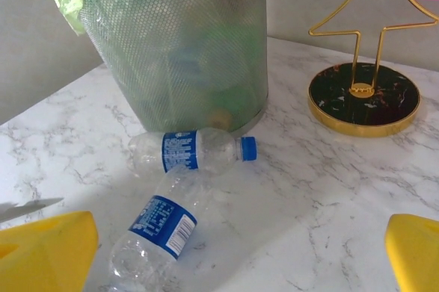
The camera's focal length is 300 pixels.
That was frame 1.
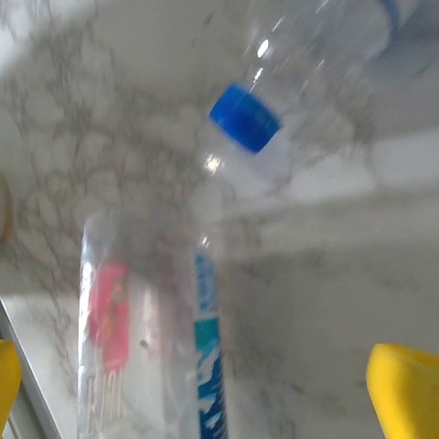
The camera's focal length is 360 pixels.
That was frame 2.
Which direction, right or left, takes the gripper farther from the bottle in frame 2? left
